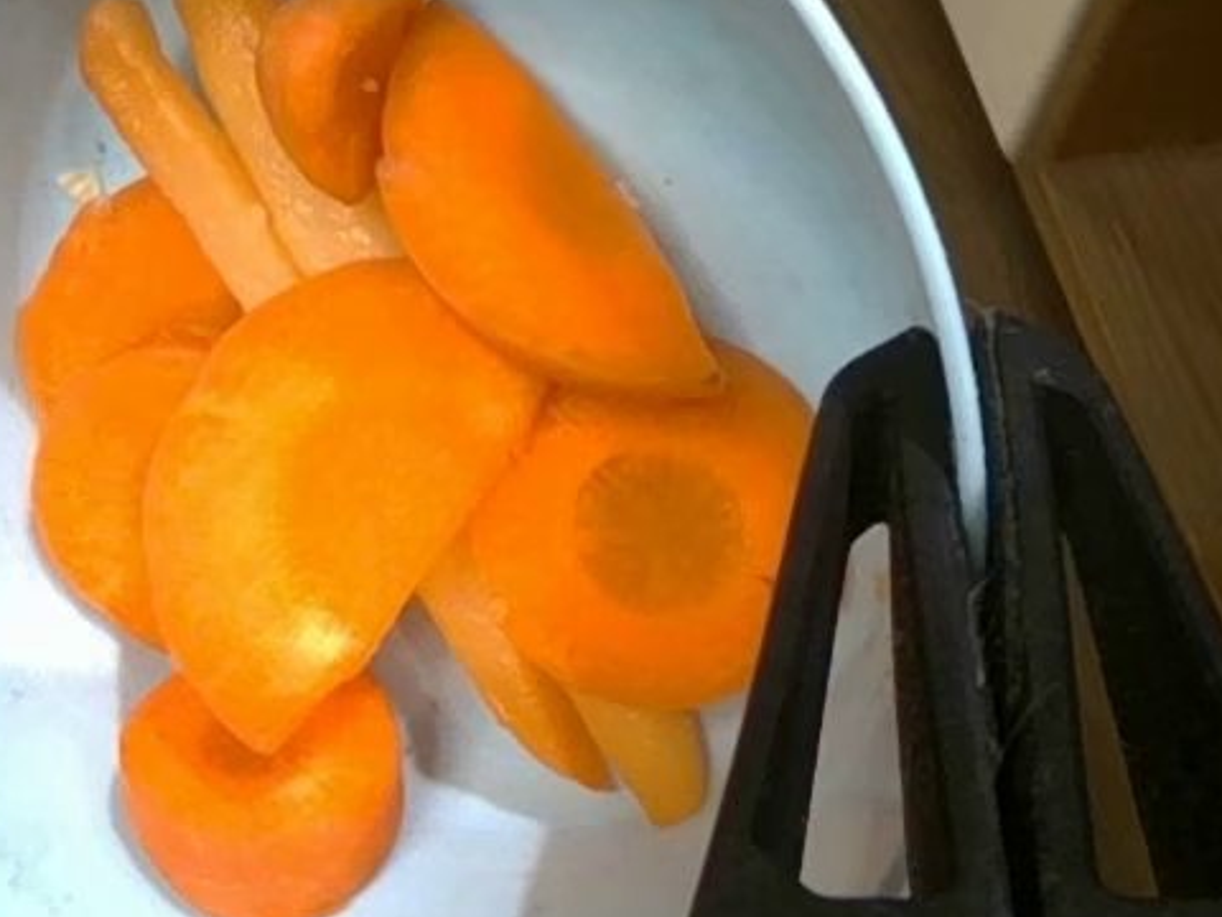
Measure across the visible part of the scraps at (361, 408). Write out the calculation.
Physical size ≈ 7.2 cm
Edge pixels: (28, 501), (696, 316)
Size in pixels = √((696 − 28)² + (501 − 316)²) = 693 px
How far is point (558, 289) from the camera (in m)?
0.15
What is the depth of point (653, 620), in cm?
15.9
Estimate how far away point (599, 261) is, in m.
0.15
